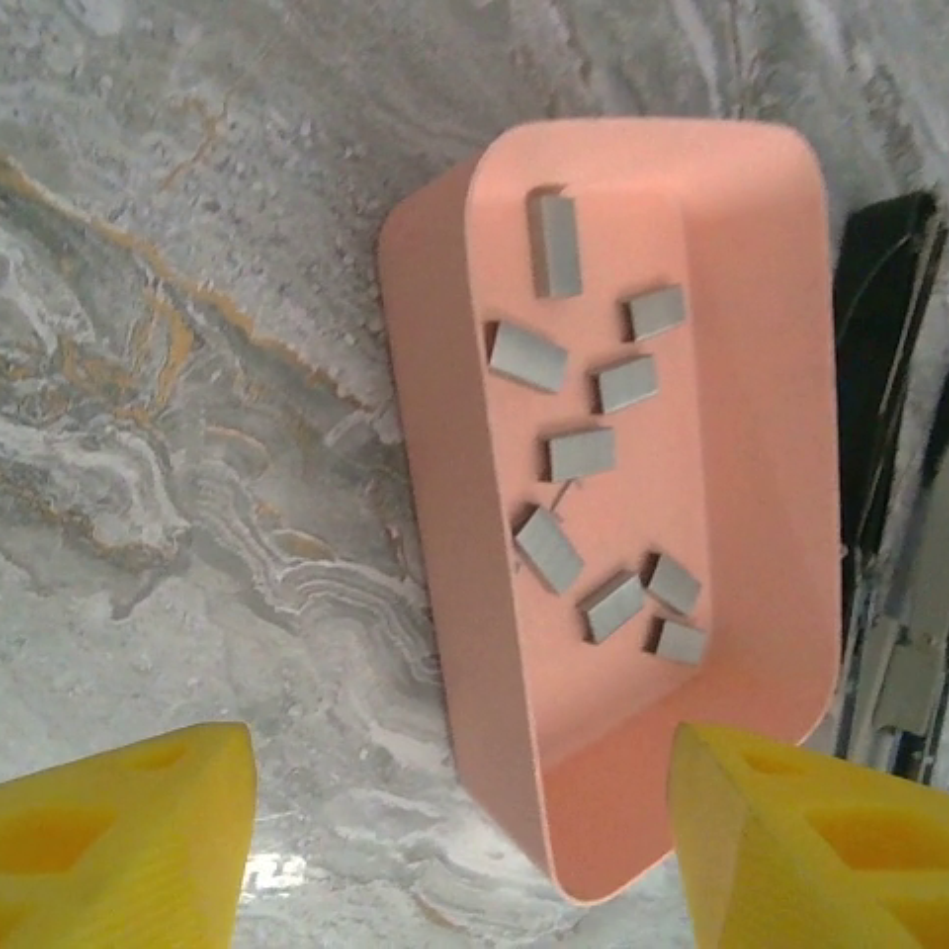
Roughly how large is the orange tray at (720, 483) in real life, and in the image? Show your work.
True size ≈ 18.2 cm
Edge pixels: (590, 119), (664, 855)
Size in pixels = √((664 − 590)² + (855 − 119)²) = 740 px
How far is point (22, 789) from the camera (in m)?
0.07
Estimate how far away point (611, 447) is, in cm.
22.8
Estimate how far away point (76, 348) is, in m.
0.15
